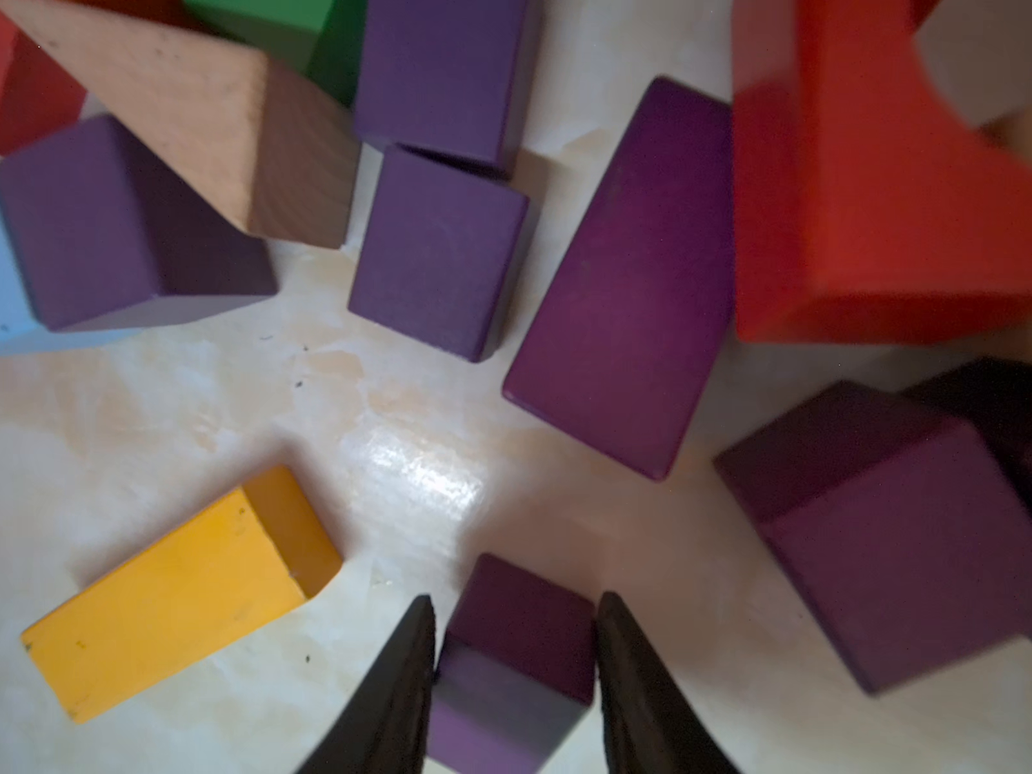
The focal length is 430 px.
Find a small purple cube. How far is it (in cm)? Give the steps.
Pixel: (516, 663)
Edge pixels: (441, 648), (585, 713)
Apparent size = √((585 − 441)² + (713 − 648)²) = 158 px
Real size ≈ 2.9 cm
Distance from the camera = focal length × real size / apparent size = 430 × 2.9 / 158 = 7.9 cm
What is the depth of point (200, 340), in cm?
11.0
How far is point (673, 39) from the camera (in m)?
0.081
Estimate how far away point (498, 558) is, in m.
0.102
